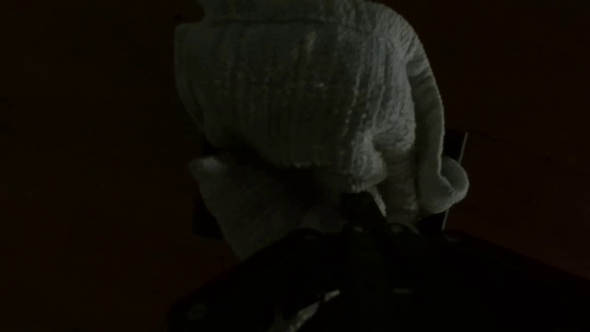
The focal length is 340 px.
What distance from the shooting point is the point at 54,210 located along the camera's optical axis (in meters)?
0.306

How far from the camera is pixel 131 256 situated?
314mm

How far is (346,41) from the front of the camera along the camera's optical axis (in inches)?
5.65

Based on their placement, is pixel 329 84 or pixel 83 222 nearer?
pixel 329 84

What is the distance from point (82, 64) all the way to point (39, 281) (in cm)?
20.3

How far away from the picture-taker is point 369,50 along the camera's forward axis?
0.475 feet

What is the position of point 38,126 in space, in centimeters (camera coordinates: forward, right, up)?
(29.5, -22.5, 3.6)

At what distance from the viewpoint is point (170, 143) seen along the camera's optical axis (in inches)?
11.88

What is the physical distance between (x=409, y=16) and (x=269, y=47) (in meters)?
0.202

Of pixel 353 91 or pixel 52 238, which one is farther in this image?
pixel 52 238

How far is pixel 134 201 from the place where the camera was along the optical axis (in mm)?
307

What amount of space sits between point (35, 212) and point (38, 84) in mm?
114

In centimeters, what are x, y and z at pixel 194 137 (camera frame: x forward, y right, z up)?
(30.2, -9.1, 2.7)

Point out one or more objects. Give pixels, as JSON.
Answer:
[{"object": "towel", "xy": [299, 91]}]

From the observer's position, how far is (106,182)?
30.4 cm

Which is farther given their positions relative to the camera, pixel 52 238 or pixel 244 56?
pixel 52 238

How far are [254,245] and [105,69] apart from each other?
225mm

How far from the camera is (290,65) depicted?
0.477 feet
